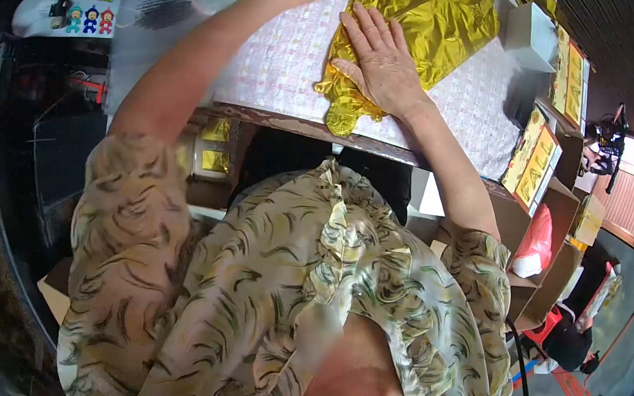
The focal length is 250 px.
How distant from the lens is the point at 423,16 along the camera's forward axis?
296mm

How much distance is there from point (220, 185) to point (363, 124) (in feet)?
2.871

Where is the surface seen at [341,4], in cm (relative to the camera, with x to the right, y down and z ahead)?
(4.0, -28.8, 29.0)

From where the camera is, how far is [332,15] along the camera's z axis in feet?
0.970

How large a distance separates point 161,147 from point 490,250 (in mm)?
407

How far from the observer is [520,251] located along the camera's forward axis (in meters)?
0.759

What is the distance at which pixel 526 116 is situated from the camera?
0.345m

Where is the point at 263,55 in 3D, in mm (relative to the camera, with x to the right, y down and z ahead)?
(-76, -202, 307)

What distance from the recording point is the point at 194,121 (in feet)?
1.028

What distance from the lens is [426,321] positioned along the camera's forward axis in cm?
18.2

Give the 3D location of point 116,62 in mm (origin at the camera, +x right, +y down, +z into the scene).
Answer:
(-319, -212, 253)

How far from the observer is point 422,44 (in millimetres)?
315

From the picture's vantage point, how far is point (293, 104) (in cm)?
32.9

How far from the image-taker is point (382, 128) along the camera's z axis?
350 mm
